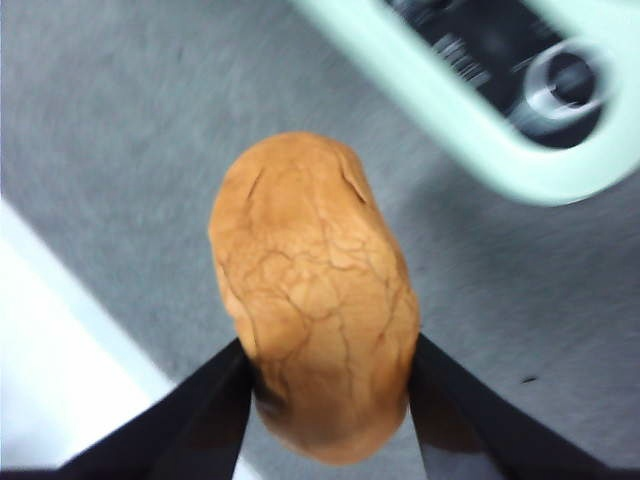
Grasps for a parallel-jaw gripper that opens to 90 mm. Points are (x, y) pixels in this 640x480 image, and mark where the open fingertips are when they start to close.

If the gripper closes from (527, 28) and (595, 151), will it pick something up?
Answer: Yes

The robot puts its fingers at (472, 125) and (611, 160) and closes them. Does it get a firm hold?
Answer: No

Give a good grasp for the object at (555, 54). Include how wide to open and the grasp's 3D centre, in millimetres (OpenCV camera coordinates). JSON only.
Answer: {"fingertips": [[515, 48], [600, 135]], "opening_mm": 54, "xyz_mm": [103, -66, 204]}

